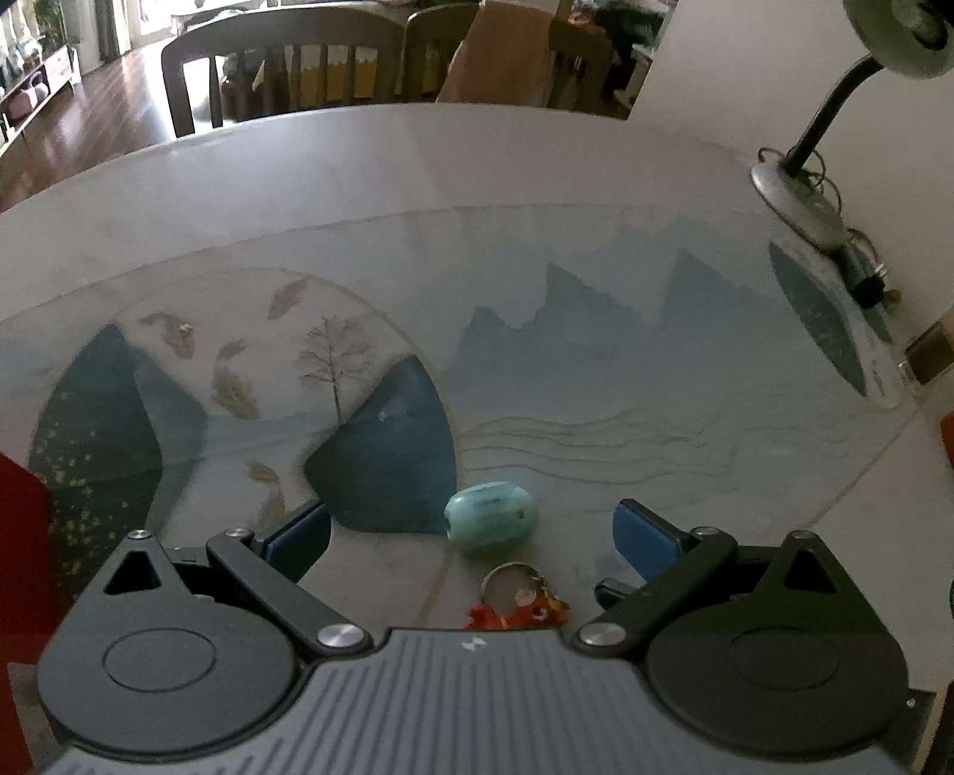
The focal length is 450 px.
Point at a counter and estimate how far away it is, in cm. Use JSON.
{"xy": [418, 161], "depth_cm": 31.9}
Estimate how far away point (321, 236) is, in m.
0.261
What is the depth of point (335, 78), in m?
1.240
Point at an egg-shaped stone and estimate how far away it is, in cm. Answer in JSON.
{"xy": [491, 517], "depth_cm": 17.5}
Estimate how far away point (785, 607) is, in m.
0.057
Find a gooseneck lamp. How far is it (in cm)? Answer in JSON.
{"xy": [799, 191], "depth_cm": 43.4}
